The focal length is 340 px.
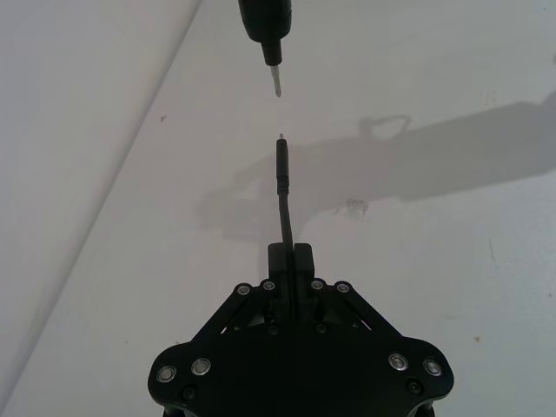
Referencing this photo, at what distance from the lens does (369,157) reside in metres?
0.297

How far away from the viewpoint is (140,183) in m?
0.388

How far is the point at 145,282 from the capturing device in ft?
1.026

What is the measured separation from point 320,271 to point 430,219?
9.0 cm

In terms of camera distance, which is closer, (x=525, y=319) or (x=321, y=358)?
(x=321, y=358)

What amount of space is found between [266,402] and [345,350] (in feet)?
0.093

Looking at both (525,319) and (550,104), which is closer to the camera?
(525,319)

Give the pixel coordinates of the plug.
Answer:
(281, 166)

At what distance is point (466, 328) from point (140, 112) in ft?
1.520

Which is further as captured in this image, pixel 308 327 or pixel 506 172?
pixel 506 172

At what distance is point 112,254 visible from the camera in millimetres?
348

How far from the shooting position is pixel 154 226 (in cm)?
34.4

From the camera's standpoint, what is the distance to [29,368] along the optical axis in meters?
0.318

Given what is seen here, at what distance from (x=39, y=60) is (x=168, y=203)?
0.215 metres

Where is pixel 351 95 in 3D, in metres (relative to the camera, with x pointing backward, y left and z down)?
(-0.344, -0.075, -0.116)

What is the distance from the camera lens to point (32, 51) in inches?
14.29

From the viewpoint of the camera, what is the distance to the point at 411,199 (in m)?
0.265

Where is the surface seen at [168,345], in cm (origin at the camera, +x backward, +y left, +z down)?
(-27.1, 8.6, 10.8)
